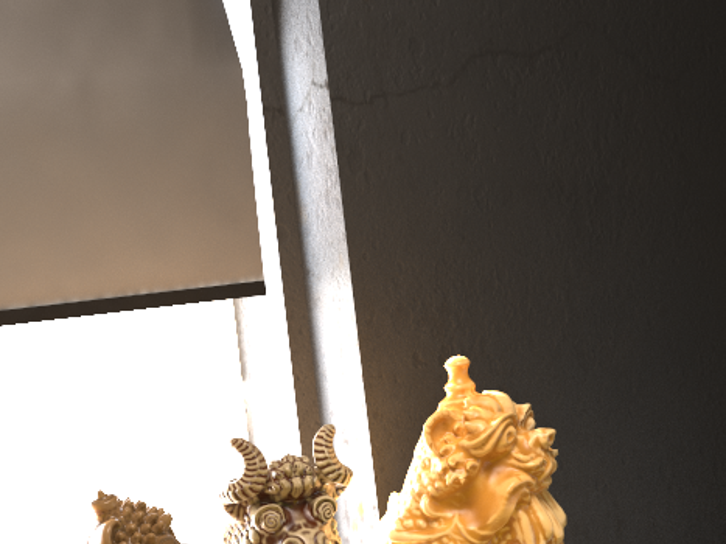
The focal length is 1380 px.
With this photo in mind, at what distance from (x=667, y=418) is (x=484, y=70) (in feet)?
2.66

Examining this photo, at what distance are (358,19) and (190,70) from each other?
1.16 feet

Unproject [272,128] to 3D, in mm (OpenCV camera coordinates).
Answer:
(-184, -295, 2805)

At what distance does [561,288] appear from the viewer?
2.84 metres

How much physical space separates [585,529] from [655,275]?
0.54 metres

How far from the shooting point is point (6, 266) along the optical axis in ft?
8.36

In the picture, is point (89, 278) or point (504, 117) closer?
point (89, 278)

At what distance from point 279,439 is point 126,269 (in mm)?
513

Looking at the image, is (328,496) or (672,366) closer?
(328,496)

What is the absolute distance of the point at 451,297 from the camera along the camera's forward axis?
273cm

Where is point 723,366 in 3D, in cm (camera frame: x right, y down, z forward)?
(75, 19, 302)

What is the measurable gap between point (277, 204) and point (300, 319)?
0.78 ft

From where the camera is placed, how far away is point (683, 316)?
117 inches

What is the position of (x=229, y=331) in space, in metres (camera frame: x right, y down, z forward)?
(-0.30, 0.13, 3.04)

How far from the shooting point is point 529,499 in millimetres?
2202

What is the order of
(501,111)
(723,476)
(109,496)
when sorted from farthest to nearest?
1. (723,476)
2. (501,111)
3. (109,496)

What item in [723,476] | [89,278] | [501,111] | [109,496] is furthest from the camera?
[723,476]

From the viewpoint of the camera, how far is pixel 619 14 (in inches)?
116

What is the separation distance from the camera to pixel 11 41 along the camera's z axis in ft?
8.41

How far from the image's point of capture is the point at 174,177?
2704 mm

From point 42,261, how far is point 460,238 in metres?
0.82

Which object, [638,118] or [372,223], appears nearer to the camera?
[372,223]

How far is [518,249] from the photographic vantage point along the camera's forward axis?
280 cm
